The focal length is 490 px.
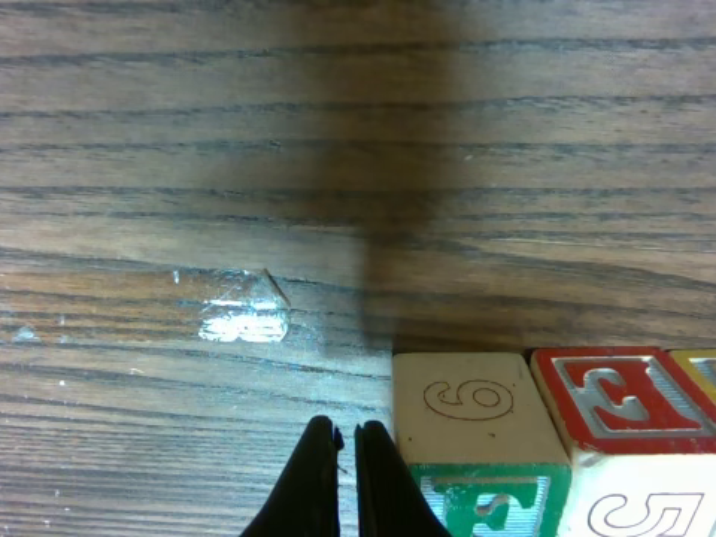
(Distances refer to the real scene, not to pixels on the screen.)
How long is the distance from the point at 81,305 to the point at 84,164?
0.032 meters

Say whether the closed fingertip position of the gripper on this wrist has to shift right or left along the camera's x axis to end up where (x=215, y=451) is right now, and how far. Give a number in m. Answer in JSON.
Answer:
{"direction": "left", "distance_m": 0.037}

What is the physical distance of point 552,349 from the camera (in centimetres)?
10.7

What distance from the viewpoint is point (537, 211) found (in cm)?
9.3

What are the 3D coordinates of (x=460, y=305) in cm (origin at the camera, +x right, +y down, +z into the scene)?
(2.2, 0.8, 10.3)

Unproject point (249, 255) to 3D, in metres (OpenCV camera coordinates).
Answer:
(-0.022, -0.003, 0.099)

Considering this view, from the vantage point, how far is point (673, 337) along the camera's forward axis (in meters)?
0.106

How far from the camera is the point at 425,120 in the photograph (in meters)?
0.086

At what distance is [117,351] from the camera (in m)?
0.110

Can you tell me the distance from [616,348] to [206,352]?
92 mm

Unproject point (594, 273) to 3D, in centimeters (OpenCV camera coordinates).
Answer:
(4.9, 0.1, 9.9)

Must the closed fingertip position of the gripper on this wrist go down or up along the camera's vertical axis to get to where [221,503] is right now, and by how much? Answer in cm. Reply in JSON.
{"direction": "down", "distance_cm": 3.1}

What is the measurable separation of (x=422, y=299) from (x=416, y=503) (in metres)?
0.047

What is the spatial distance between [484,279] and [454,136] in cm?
3.1

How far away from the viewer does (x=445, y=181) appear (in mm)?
91

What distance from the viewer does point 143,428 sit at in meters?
0.121

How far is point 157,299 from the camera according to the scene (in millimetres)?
104

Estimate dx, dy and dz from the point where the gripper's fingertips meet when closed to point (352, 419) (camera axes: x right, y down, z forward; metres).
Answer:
(-0.001, 0.003, 0.024)

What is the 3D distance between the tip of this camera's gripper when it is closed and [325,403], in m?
0.023

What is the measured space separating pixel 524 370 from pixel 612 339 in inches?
0.88

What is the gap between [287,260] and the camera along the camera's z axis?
0.325ft

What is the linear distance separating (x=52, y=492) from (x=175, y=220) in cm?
9.4
